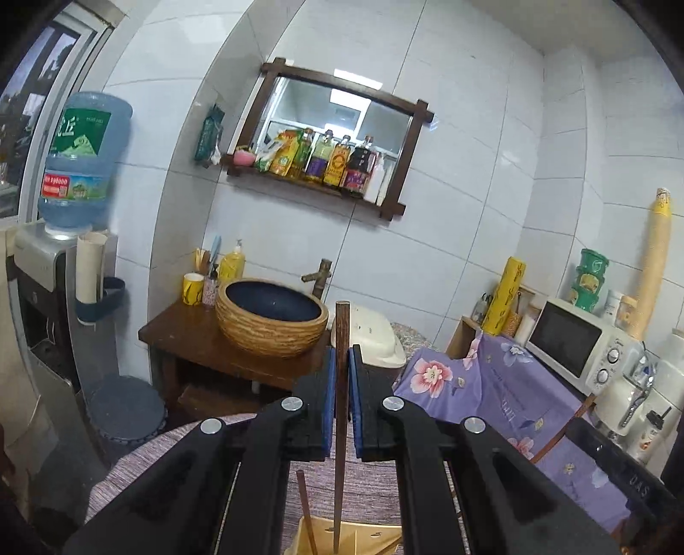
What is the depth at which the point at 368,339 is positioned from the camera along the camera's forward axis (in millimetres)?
686

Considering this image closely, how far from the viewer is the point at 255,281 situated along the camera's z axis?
38.12 inches

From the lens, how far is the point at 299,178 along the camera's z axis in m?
0.918

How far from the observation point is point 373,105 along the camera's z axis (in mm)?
931

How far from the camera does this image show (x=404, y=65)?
87.0 cm

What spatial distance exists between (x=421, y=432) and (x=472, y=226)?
1.250m

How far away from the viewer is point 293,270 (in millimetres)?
1091

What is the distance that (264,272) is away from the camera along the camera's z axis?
1.078 meters

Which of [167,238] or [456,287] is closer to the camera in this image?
[167,238]

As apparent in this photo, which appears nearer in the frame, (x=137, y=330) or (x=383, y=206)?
(x=137, y=330)

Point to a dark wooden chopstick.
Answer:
(340, 384)

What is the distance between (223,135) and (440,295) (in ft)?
3.888

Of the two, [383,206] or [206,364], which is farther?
[383,206]

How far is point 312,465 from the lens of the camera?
43.1cm

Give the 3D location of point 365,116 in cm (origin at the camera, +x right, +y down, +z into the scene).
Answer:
(9.7, -72.6, 94.8)

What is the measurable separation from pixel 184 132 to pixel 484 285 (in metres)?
1.417

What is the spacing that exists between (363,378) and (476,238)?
4.097 ft

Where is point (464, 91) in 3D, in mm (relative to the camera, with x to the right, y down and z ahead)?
(602, -966, 919)
